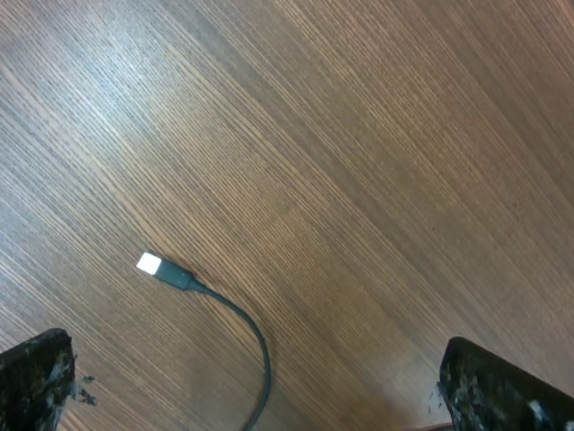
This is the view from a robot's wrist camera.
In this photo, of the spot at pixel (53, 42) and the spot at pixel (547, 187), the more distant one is the spot at pixel (547, 187).
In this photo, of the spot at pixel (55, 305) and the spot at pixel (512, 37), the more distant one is the spot at pixel (512, 37).
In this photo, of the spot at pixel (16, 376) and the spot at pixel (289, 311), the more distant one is the spot at pixel (289, 311).
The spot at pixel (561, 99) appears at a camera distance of 34.1 cm.
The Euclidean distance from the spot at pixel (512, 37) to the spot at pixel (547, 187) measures 12.8 cm.
